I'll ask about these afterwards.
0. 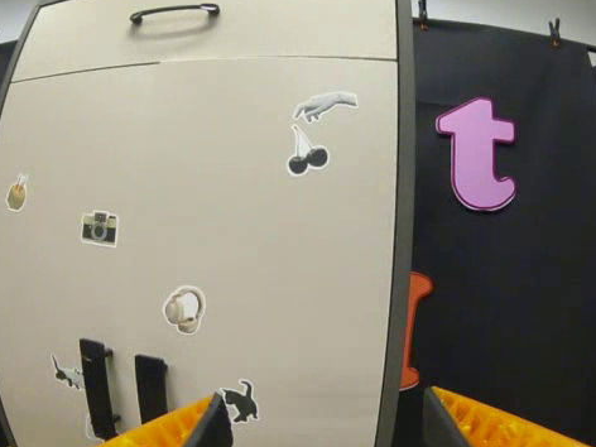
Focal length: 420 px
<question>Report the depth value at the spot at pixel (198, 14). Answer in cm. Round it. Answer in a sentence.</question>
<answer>From where the picture was taken, the spot at pixel (198, 14) is about 43cm away.</answer>
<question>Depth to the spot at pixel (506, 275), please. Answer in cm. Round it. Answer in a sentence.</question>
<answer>Along the camera's viewing axis, the spot at pixel (506, 275) is 73cm out.</answer>
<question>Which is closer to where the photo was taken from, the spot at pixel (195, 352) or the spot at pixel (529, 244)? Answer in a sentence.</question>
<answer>Looking at the spot at pixel (195, 352) and the spot at pixel (529, 244), what sits nearer the lens is the spot at pixel (195, 352).</answer>
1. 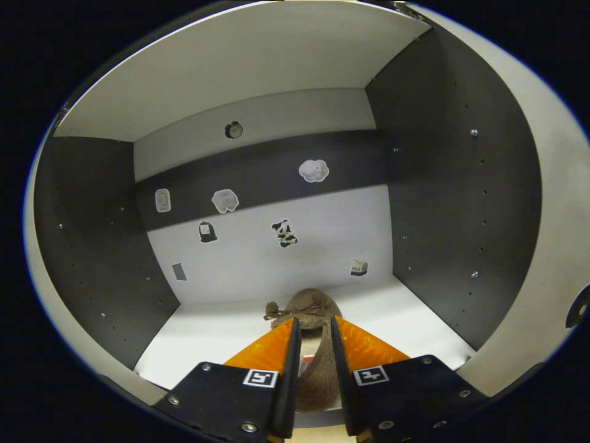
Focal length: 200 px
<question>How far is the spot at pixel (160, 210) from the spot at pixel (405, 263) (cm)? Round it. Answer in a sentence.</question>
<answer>A string stretched from the spot at pixel (160, 210) to the spot at pixel (405, 263) would measure 50cm.</answer>
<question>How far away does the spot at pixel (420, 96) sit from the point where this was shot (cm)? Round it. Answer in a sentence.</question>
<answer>The distance between the lens and the spot at pixel (420, 96) is 16cm.</answer>
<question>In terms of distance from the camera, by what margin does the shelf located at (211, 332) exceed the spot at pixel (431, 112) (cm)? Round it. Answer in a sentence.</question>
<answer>The depth of the shelf located at (211, 332) exceeds that of the spot at pixel (431, 112) by 13cm.</answer>
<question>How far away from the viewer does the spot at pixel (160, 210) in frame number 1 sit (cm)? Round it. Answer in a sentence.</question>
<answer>The spot at pixel (160, 210) in frame number 1 lies at roughly 34cm from the camera.</answer>
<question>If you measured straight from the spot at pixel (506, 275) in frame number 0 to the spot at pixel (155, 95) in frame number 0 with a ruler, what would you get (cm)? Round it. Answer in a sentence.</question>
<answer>As the crow flies, the spot at pixel (506, 275) in frame number 0 to the spot at pixel (155, 95) in frame number 0 is 72cm.</answer>
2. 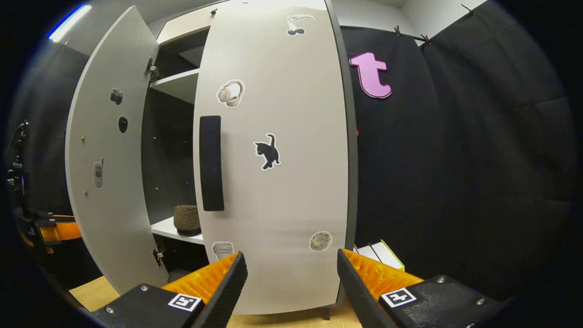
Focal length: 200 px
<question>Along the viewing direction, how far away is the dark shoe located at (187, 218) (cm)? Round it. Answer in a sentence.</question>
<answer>The photo places the dark shoe located at (187, 218) at a depth of 39cm.</answer>
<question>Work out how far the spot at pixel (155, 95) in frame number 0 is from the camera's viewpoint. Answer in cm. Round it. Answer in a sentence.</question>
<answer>Along the camera's viewing axis, the spot at pixel (155, 95) in frame number 0 is 42cm out.</answer>
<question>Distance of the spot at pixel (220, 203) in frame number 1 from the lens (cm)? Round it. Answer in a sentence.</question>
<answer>The distance from the camera to the spot at pixel (220, 203) in frame number 1 is 34cm.</answer>
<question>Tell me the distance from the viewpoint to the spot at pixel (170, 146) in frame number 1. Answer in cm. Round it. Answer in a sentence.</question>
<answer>Relative to the camera, the spot at pixel (170, 146) in frame number 1 sits at a depth of 31cm.</answer>
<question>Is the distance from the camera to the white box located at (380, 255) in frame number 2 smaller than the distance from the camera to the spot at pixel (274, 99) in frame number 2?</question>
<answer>no</answer>
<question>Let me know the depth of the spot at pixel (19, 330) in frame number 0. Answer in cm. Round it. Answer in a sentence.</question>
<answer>The depth of the spot at pixel (19, 330) in frame number 0 is 41cm.</answer>
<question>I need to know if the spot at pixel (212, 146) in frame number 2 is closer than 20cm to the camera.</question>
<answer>no</answer>
